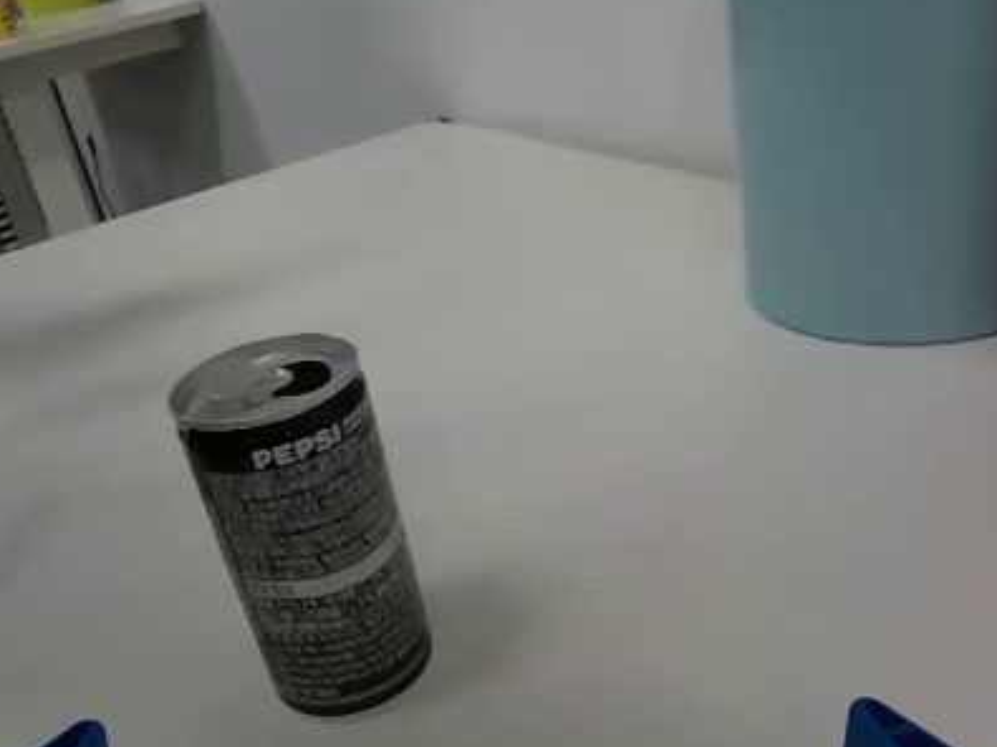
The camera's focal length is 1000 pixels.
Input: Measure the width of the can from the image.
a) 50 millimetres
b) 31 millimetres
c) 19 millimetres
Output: a
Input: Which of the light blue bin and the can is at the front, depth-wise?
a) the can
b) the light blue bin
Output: a
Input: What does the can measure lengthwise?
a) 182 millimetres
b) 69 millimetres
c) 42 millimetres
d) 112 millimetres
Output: d
